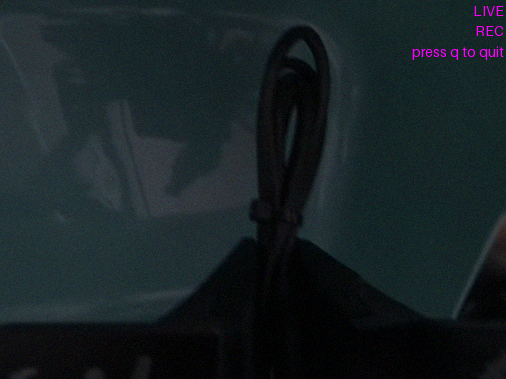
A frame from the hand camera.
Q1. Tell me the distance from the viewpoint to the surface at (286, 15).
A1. 13.5 centimeters

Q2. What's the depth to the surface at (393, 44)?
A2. 15.2 centimeters

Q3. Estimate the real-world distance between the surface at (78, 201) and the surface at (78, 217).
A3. 1.1 centimeters

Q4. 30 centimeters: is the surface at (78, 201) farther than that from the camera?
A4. no

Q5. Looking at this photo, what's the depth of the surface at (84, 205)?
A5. 15.4 centimeters

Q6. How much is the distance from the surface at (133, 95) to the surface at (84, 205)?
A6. 5.7 centimeters

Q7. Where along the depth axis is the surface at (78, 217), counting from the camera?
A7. 15.8 centimeters

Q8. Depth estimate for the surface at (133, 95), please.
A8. 13.5 centimeters

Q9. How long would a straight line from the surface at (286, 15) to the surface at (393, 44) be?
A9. 5.2 centimeters

